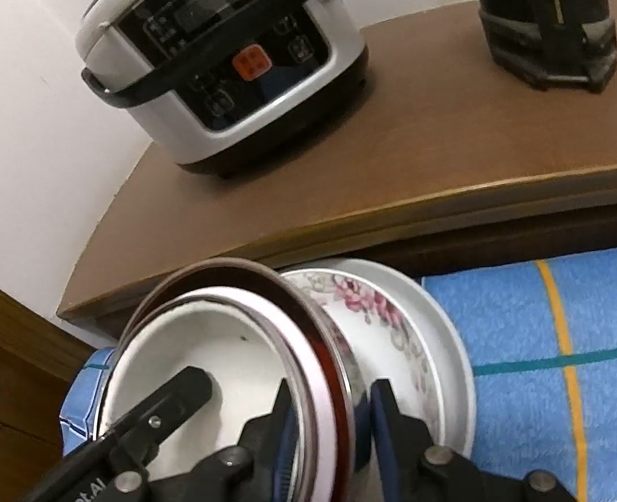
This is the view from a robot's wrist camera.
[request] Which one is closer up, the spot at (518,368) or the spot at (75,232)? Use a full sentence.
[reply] Between the spot at (75,232) and the spot at (518,368), the nearer to the camera turns out to be the spot at (518,368).
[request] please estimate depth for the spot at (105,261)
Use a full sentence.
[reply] Relative to the camera, the spot at (105,261) sits at a depth of 14.3 in.
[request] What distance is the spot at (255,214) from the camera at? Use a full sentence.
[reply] The spot at (255,214) is at a depth of 9.6 in.
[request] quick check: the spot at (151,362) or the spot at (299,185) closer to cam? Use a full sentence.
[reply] In the comparison between the spot at (151,362) and the spot at (299,185), the closer to the camera is the spot at (151,362).
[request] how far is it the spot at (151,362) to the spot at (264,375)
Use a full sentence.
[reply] Measured point to point, the spot at (151,362) and the spot at (264,375) are 2.1 in apart.
